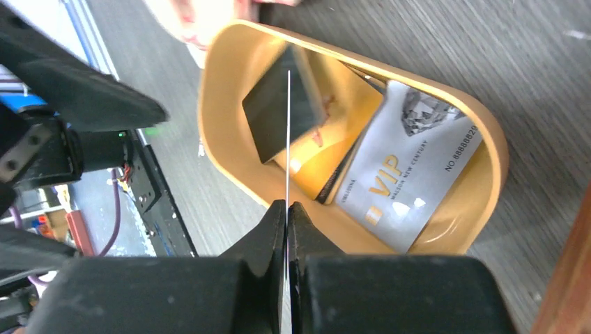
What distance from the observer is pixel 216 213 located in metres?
0.316

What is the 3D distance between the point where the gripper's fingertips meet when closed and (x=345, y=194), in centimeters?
5.7

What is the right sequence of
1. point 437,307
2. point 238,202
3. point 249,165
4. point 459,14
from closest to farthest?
point 437,307, point 459,14, point 249,165, point 238,202

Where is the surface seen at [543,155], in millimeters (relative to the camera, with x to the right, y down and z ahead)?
(110, -7, 130)

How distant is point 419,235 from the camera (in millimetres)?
166

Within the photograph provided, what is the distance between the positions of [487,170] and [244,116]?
17.0cm

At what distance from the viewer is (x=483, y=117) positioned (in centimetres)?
11.4

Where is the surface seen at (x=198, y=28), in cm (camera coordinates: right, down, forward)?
(-6.2, -9.5, 20.0)

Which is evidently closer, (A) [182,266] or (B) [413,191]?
(A) [182,266]

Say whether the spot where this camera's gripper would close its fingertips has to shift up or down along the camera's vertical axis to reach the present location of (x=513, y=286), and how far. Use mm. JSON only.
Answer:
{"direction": "down", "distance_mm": 39}

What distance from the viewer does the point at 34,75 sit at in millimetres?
155

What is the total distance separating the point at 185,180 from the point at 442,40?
0.958 ft

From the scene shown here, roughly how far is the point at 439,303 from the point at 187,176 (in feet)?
1.110

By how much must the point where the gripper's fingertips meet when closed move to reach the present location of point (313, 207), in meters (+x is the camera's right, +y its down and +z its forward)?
(0.017, 0.006, 0.053)

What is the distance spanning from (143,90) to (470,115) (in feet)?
1.229

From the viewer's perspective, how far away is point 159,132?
0.366 m

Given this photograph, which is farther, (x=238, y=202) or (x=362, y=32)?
(x=238, y=202)

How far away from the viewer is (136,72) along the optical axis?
14.88 inches

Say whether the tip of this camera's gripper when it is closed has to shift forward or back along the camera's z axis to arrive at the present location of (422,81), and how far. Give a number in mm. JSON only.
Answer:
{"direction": "back", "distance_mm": 26}

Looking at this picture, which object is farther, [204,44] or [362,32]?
[204,44]

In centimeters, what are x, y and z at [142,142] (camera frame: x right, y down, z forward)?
(-20.1, -3.8, 40.5)

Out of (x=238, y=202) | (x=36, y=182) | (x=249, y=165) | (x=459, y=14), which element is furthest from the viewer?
(x=36, y=182)

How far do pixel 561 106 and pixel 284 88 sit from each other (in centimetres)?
14.0

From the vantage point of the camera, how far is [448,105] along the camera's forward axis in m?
0.143

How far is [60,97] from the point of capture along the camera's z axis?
0.541 feet

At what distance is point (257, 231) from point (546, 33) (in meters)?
0.141

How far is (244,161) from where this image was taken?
0.229 m
